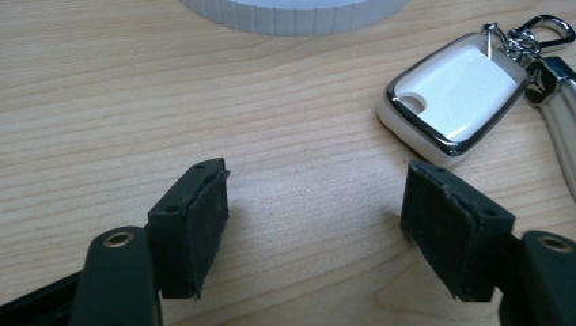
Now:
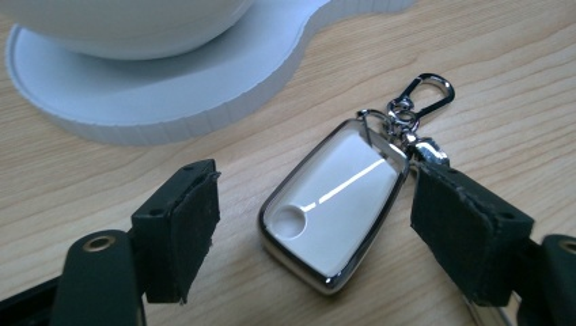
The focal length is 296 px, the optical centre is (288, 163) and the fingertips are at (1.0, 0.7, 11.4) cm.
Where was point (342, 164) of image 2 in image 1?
[461, 69]
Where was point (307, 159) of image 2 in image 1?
[428, 59]
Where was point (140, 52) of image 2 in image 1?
out of view
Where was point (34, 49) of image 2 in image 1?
out of view
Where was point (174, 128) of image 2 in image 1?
[303, 19]
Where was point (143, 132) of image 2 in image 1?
[275, 18]
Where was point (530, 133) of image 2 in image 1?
out of view
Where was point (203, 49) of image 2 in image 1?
out of view
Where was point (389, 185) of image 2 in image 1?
[508, 91]
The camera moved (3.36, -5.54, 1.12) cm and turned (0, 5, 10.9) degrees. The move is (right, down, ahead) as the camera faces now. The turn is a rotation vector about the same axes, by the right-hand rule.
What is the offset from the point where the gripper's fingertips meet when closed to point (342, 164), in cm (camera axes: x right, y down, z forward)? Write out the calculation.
In image 1: (461, 69)
Lens distortion: small
Corrected for the turn = (461, 69) rotated by (0, -5, -10.9) degrees = (409, 46)
Parallax in y = 46 - 164 = -118 px
Pixels from centre = 46 - 163 = -117 px
Depth = (focal length × move down - pixels from centre × move ahead) / parallax = (296 × (-5.54) - (-117) × 1.12) / (-118) = (-1639.84 - (-131.04)) / (-118) = -1508.8 / (-118) = 12.8 cm
Right of the camera = (x - centre x) × depth / focal length = (342 - 288) × 12.8 / 296 = 2.3 cm
Down from the camera = (y - centre y) × depth / focal length = (164 - 163) × 12.8 / 296 = 0.0 cm
From the fingertips = (right, down, depth) - fingertips = (2.3, 0.0, 12.8) - (1.0, 0.7, 11.4) = (1.3, -0.7, 1.4) cm
Is that point where the fingertips would close? no
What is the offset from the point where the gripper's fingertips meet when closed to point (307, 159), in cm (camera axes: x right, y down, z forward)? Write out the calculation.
In image 1: (428, 59)
Lens distortion: small
Corrected for the turn = (428, 59) rotated by (0, -5, -10.9) degrees = (377, 41)
Parallax in y = 41 - 159 = -118 px
Pixels from centre = 41 - 163 = -122 px
Depth = (focal length × move down - pixels from centre × move ahead) / parallax = (296 × (-5.54) - (-122) × 1.12) / (-118) = (-1639.84 - (-136.64)) / (-118) = -1503.2 / (-118) = 12.7 cm
Right of the camera = (x - centre x) × depth / focal length = (307 - 288) × 12.7 / 296 = 0.8 cm
Down from the camera = (y - centre y) × depth / focal length = (159 - 163) × 12.7 / 296 = -0.2 cm
From the fingertips = (right, down, depth) - fingertips = (0.8, -0.2, 12.7) - (1.0, 0.7, 11.4) = (-0.2, -0.9, 1.3) cm
Is that point where the fingertips would close? no
